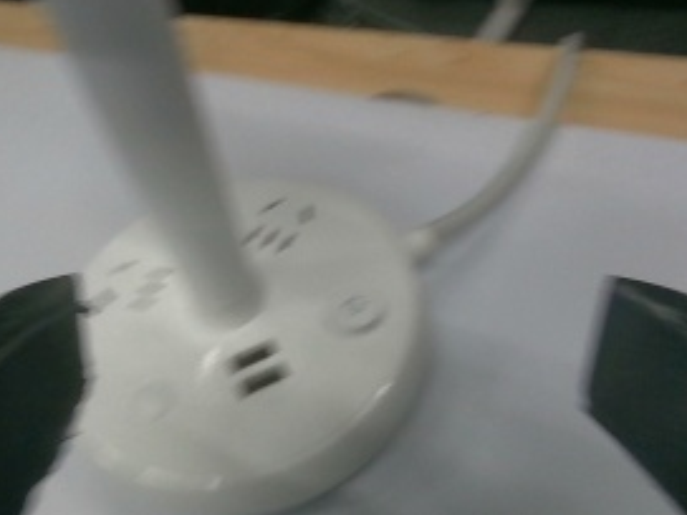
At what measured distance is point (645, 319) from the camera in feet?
0.264

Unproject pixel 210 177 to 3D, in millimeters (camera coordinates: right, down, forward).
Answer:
(-32, -19, 129)

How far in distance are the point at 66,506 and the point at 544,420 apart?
5.83 inches

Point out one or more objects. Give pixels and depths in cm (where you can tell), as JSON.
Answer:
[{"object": "white cord", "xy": [519, 167]}, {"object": "slanted stem", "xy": [152, 145], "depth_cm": 11.5}]

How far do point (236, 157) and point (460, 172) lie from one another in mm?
105

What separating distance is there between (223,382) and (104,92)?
0.276 ft

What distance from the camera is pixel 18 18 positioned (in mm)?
455

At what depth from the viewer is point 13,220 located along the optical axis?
249mm

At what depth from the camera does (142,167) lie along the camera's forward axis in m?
0.119

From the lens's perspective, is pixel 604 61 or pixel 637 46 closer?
pixel 604 61

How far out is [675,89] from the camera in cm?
30.2

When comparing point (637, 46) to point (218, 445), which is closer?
point (218, 445)

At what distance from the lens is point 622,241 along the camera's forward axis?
0.697ft

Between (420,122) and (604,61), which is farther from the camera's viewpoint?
(604,61)

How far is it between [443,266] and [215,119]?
0.495 ft

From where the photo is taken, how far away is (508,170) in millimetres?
232

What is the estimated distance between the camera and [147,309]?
170 mm

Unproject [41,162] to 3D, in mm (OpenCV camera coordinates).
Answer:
(-162, -51, 278)
